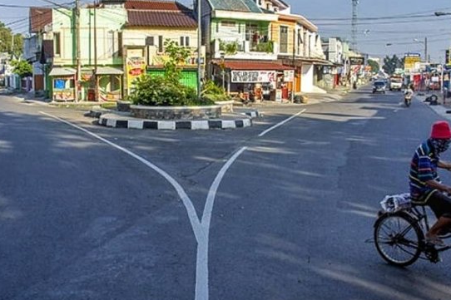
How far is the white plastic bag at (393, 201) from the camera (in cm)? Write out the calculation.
Edges: (380, 205), (411, 201)
Real size ≈ 33.9 cm
Size in the image = sqrt((411 - 380)^2 + (205 - 201)^2) = 31 px
Focal length ≈ 620 px
Distance from the camera = focal length * real size / size in the image = 620 * 33.9 / 31 = 678.0 cm
